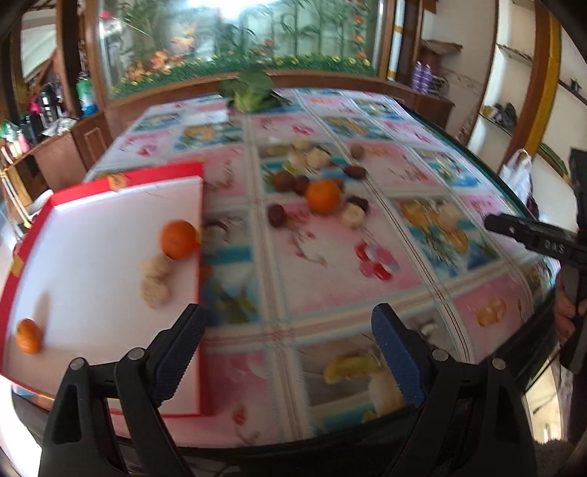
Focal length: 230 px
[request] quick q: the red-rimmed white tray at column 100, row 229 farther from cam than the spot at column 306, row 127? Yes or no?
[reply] No
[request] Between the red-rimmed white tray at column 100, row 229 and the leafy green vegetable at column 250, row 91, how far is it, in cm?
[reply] Straight line: 39.2cm.
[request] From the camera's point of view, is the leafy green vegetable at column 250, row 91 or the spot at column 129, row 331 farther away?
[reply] Probably the leafy green vegetable at column 250, row 91.
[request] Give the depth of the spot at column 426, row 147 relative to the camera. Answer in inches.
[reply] 15.7in or so.
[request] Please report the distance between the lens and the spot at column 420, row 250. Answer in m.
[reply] Looks like 0.209m.
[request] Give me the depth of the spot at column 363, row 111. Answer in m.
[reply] Close to 0.514m.
